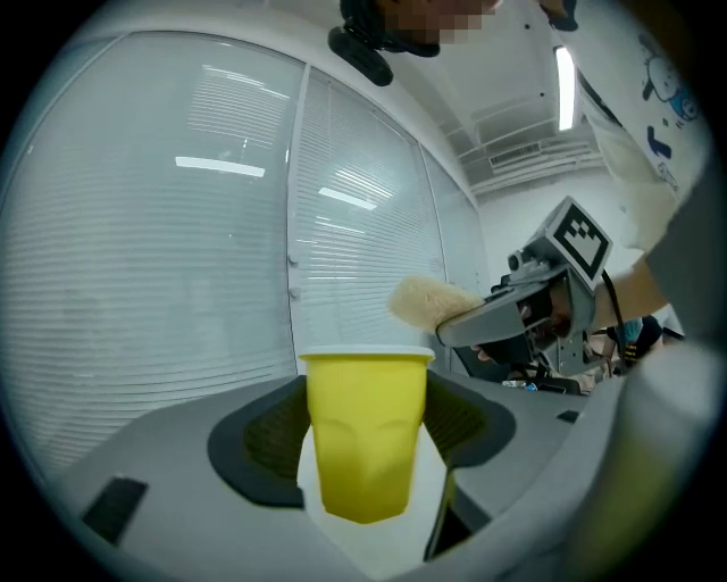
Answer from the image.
**Camera-to-cup @ (365, 432) range in mm? Leave out the unit.**
71

**depth check: pixel (252, 174) vs pixel (286, 408), which is farther**
pixel (252, 174)

**From this vantage point, how far off is pixel (295, 339) in mm? Leave out the unit.**
437

**how much farther is pixel (467, 161) compared to pixel (208, 244)
In mm, please. Leave out the unit.**
2109

**In terms of distance from the camera, does pixel (490, 152) exceed pixel (332, 183)? Write 1 for yes and 0 for no.**
1

